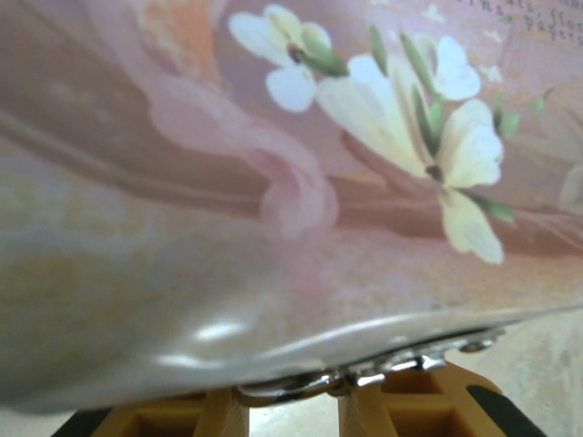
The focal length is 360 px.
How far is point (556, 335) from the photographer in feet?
0.760

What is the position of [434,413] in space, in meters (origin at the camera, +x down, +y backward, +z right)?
(0.032, -0.057, 0.024)

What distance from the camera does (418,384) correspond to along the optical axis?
0.063m

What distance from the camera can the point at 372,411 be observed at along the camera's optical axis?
5.8 cm

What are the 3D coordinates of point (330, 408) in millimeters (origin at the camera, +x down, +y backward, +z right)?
(31, -57, 7)

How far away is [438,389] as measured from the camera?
0.202ft

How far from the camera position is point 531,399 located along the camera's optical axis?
21.5cm

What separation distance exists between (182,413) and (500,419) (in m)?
0.050

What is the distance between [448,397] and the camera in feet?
0.194

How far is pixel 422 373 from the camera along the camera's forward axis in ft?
0.217

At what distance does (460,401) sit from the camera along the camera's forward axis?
0.058 m

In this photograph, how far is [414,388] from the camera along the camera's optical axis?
0.063 meters

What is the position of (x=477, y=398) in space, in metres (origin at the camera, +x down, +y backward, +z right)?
(0.031, -0.059, 0.032)
